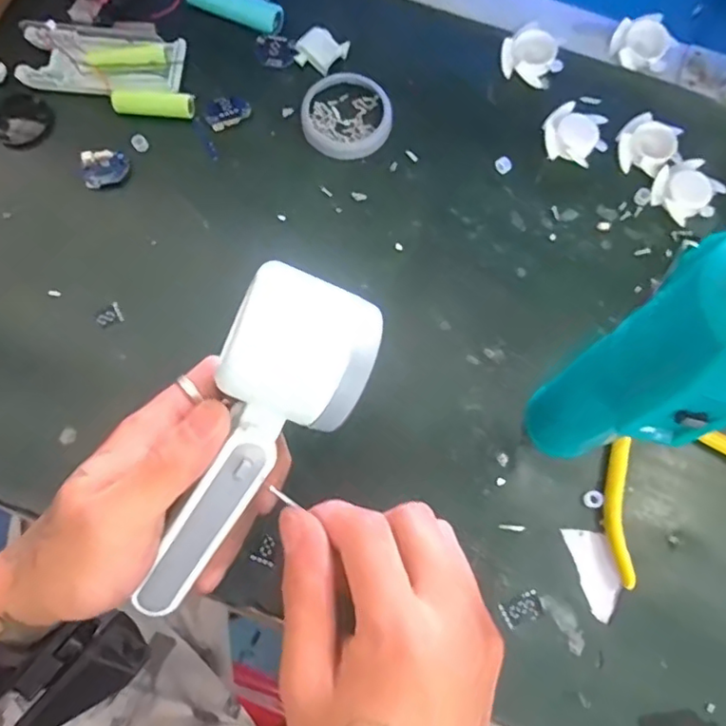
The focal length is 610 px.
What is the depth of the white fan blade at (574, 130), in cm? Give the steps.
Endpoints: (574, 101), (574, 163)
Actual size ≈ 4.0 cm
Size in the image = 163 − 101 = 62 px
Distance from the camera = focal length × actual size / size in the image = 610 × 4.0 / 62 = 39.4 cm
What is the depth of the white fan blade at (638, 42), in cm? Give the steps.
Endpoints: (610, 41), (674, 41)
Actual size ≈ 4.3 cm
Size in the image = 674 − 610 = 64 px
Distance from the camera = focal length × actual size / size in the image = 610 × 4.3 / 64 = 41.0 cm
